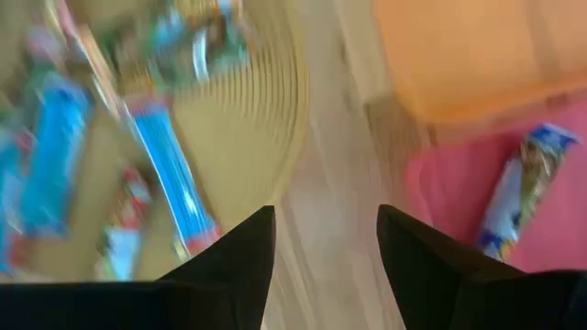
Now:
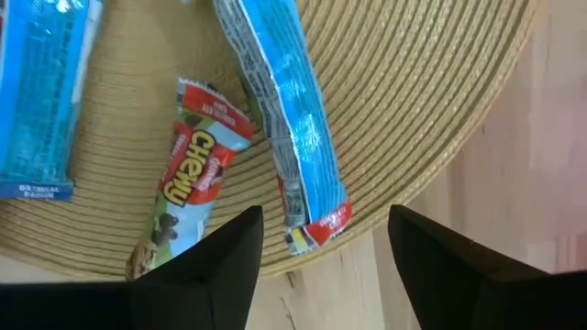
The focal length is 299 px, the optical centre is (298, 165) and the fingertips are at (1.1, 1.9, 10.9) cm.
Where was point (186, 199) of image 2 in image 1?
[121, 227]
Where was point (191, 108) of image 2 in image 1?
[126, 180]
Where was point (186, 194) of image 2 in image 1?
[121, 222]
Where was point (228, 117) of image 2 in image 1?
[143, 185]
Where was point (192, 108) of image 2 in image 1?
[126, 180]
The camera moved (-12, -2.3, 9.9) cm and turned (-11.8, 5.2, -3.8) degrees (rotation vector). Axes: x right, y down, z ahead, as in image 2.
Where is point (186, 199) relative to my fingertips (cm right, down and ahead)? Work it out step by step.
In image 1: (121, 227)
Lens distortion: small
Without the rotation = (121, 227) rotated by (11.8, -5.2, 3.8) degrees = (84, 153)
Shift in x = 84 - 186 = -102 px
Pixels from centre = 84 - 298 = -214 px
Depth = (focal length * move right - pixels from centre * move ahead) / shift = (299 * (-12) - (-214) * 9.9) / (-102) = (-3588 - (-2118.6)) / (-102) = -1469.4 / (-102) = 14.4 cm
Right of the camera = (x - centre x) * depth / focal length = (186 - 298) * 14.4 / 299 = -5.4 cm
Down from the camera = (y - centre y) * depth / focal length = (199 - 165) * 14.4 / 299 = 1.6 cm
From the fingertips = (right, down, depth) - fingertips = (-5.4, 1.6, 14.4) - (1.1, 1.9, 10.9) = (-6.5, -0.3, 3.5) cm
If I closed now, would that point be between the fingertips? no
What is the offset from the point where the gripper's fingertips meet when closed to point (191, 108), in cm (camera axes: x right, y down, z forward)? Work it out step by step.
In image 1: (126, 180)
Lens distortion: small
Without the rotation = (126, 180) rotated by (11.8, -5.2, 3.8) degrees = (86, 104)
Shift in x = 86 - 191 = -105 px
Pixels from centre = 86 - 298 = -212 px
Depth = (focal length * move right - pixels from centre * move ahead) / shift = (299 * (-12) - (-212) * 9.9) / (-105) = (-3588 - (-2098.8)) / (-105) = -1489.2 / (-105) = 14.2 cm
Right of the camera = (x - centre x) * depth / focal length = (191 - 298) * 14.2 / 299 = -5.1 cm
Down from the camera = (y - centre y) * depth / focal length = (108 - 165) * 14.2 / 299 = -2.7 cm
From the fingertips = (right, down, depth) - fingertips = (-5.1, -2.7, 14.2) - (1.1, 1.9, 10.9) = (-6.2, -4.6, 3.3) cm
If I closed now, would that point be between the fingertips? no
